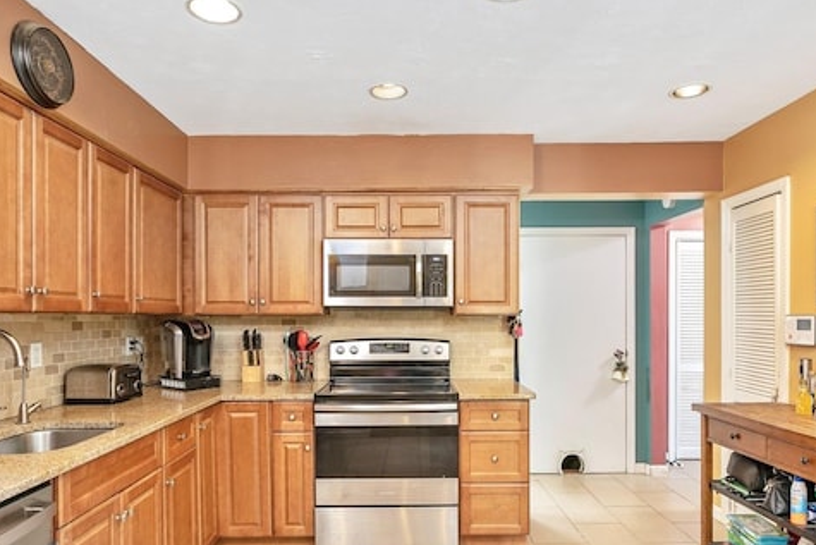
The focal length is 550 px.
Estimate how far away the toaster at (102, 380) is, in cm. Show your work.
Edges: (62, 385), (143, 383)
Real size ≈ 39.5 cm
Apparent size = √((143 − 62)² + (385 − 383)²) = 81 px
Distance from the camera = focal length × real size ÷ apparent size = 550 × 39.5 ÷ 81 = 268.2 cm
